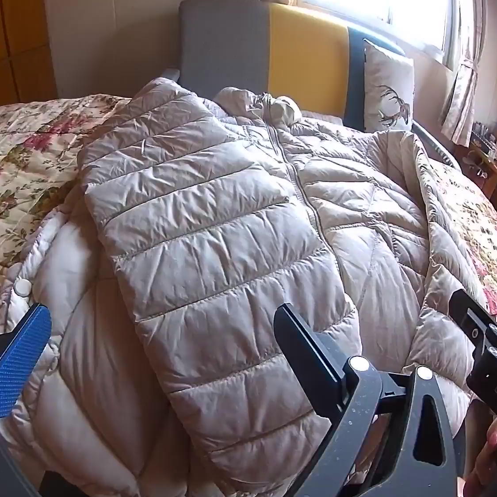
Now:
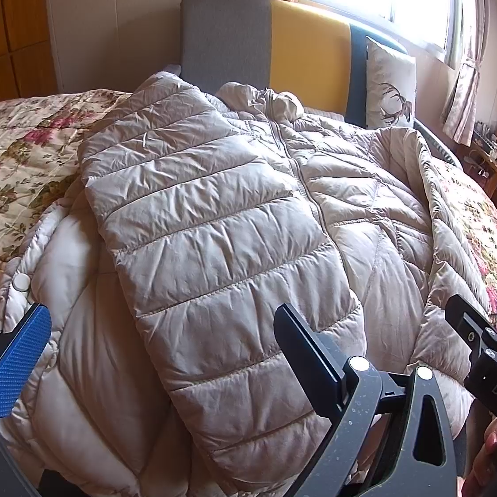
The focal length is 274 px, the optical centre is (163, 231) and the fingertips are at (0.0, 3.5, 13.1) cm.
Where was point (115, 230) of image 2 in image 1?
[114, 236]
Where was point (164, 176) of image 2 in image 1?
[162, 183]
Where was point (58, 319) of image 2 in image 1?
[58, 323]
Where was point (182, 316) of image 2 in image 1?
[180, 320]
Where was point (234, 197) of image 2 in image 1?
[231, 204]
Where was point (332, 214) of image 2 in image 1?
[329, 219]
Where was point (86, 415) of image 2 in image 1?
[87, 418]
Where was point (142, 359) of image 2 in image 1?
[141, 362]
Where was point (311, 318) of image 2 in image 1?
[307, 321]
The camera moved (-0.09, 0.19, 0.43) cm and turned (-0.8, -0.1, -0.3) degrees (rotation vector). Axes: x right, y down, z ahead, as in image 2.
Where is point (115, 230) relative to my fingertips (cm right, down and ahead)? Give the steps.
In image 1: (114, 236)
Lens distortion: small
Corrected for the turn = (114, 236) rotated by (0.8, 0.1, 0.3) degrees = (114, 232)
Shift in y = 232 - 230 = 2 px, too small to triangulate
Estimated depth ≈ 18.8 cm
Right of the camera = (x - centre x) * depth / focal length = (115 - 163) * 18.8 / 274 = -3.3 cm
Down from the camera = (y - centre y) * depth / focal length = (230 - 231) * 18.8 / 274 = -0.1 cm
From the fingertips = (right, down, depth) - fingertips = (-3.3, -0.1, 18.8) - (0.0, 3.5, 13.1) = (-3.3, -3.6, 5.7) cm
Would the fingertips close on that exact spot? no
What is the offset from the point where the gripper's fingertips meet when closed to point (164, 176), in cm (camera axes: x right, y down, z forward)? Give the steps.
In image 1: (162, 183)
Lens distortion: small
Corrected for the turn = (162, 183) rotated by (0.8, 0.1, 0.3) degrees = (163, 179)
Shift in y = 179 - 176 = 3 px, too small to triangulate
Estimated depth ≈ 21.4 cm
Right of the camera = (x - centre x) * depth / focal length = (164 - 163) * 21.4 / 274 = 0.1 cm
Down from the camera = (y - centre y) * depth / focal length = (176 - 231) * 21.4 / 274 = -4.3 cm
From the fingertips = (right, down, depth) - fingertips = (0.1, -4.3, 21.4) - (0.0, 3.5, 13.1) = (0.1, -7.8, 8.3) cm
Would the fingertips close on that exact spot? no
